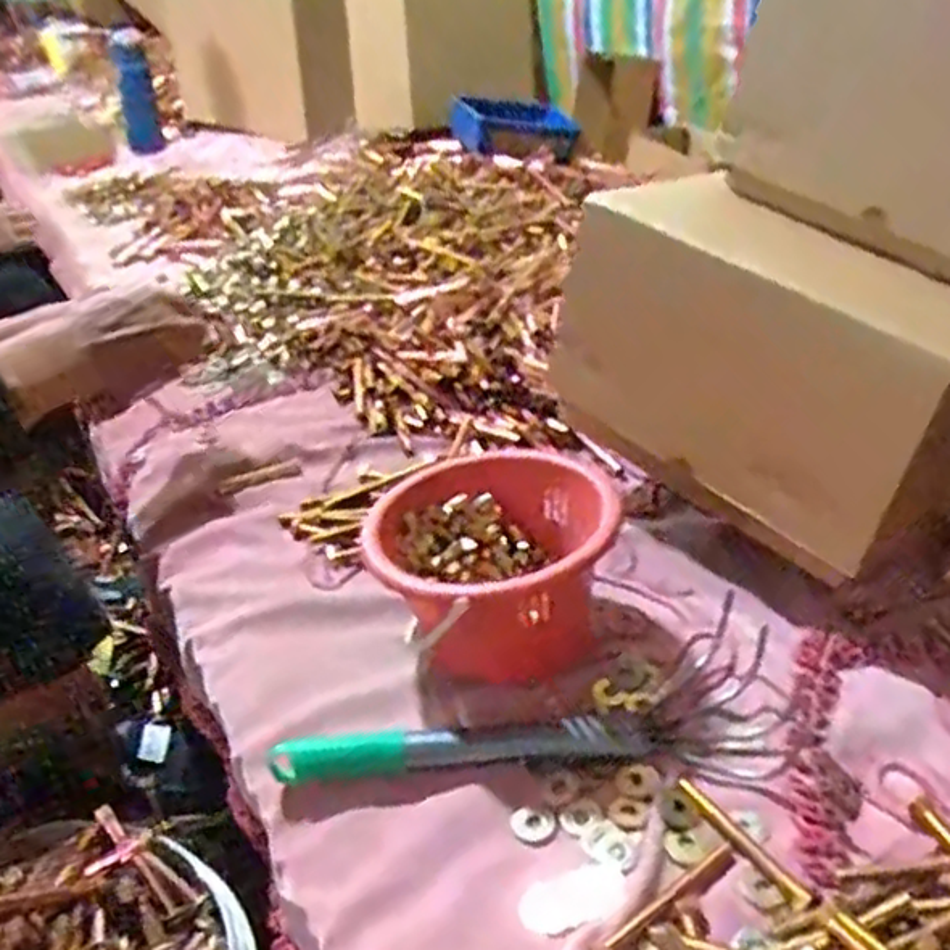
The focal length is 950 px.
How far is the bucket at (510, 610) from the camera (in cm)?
68.3
